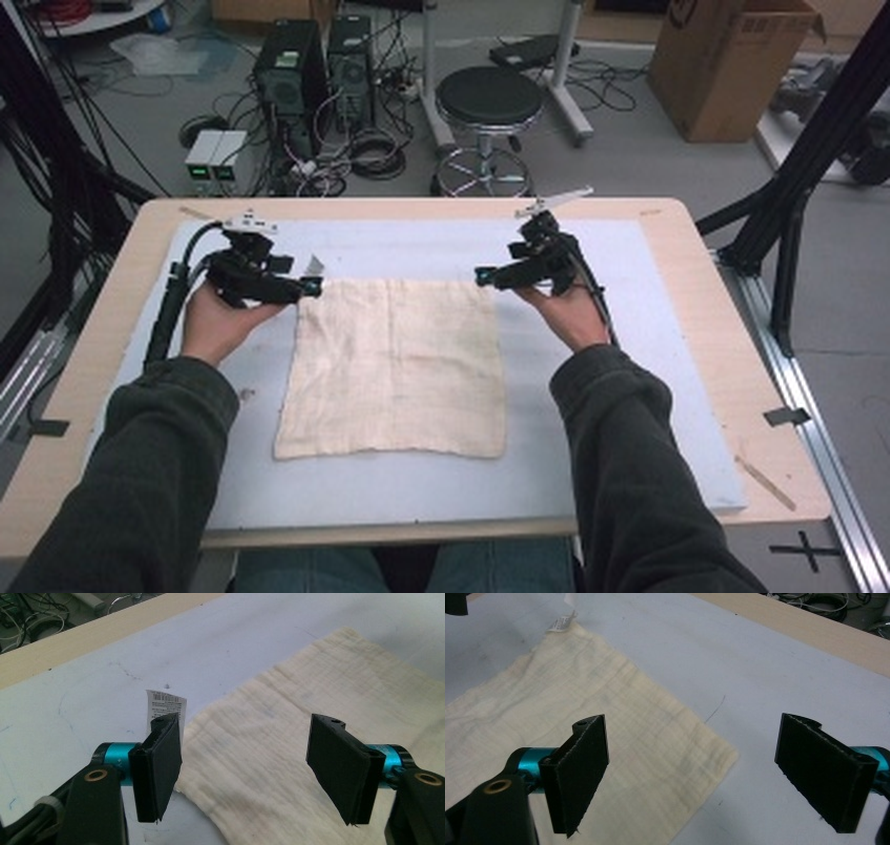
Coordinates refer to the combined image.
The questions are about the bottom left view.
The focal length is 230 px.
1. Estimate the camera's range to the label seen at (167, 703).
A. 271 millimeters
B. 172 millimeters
B. 172 millimeters
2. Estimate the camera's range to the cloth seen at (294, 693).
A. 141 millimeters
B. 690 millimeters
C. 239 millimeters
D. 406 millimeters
C. 239 millimeters
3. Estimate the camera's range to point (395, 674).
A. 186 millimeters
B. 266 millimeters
B. 266 millimeters
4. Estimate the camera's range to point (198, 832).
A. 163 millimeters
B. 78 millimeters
A. 163 millimeters
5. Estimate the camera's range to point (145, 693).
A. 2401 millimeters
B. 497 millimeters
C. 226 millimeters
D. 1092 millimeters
C. 226 millimeters
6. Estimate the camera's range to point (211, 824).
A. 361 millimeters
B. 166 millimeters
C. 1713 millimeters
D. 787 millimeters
B. 166 millimeters
